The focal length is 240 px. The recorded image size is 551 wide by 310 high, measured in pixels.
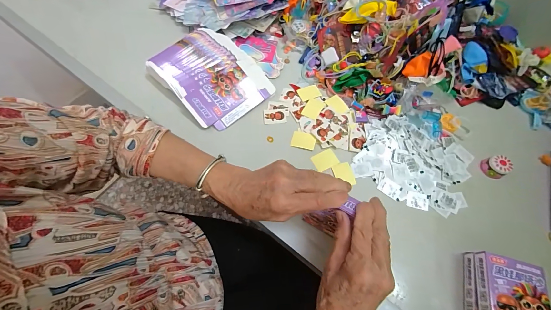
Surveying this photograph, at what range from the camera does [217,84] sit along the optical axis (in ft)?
1.405

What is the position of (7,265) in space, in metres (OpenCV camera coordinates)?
(-0.183, 0.076, 0.166)

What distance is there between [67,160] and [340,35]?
468mm

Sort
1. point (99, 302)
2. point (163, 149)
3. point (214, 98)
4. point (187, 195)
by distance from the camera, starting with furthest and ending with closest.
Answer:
point (187, 195) → point (214, 98) → point (163, 149) → point (99, 302)

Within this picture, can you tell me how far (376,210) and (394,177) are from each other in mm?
143

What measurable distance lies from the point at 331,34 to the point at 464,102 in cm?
28.0

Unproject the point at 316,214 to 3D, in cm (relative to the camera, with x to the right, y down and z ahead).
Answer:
(5.4, 7.9, 32.0)

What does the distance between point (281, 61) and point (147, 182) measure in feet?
2.761

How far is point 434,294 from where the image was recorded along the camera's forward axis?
12.78 inches

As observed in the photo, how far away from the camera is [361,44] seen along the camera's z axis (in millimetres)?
458

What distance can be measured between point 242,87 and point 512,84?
1.641 ft

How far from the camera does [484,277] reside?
0.966 feet

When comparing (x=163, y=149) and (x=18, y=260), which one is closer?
(x=18, y=260)

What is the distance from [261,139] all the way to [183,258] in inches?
8.72

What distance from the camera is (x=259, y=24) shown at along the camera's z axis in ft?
1.652

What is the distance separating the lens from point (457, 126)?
1.375 ft

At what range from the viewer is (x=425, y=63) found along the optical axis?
1.353ft

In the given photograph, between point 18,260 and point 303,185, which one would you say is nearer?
point 18,260

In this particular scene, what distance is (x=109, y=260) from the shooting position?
24.0 cm

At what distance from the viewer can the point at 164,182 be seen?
1046mm

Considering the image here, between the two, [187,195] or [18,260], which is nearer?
[18,260]

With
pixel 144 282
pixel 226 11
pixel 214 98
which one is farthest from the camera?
pixel 226 11

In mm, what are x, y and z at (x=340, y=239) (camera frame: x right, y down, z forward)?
(71, 91, 264)
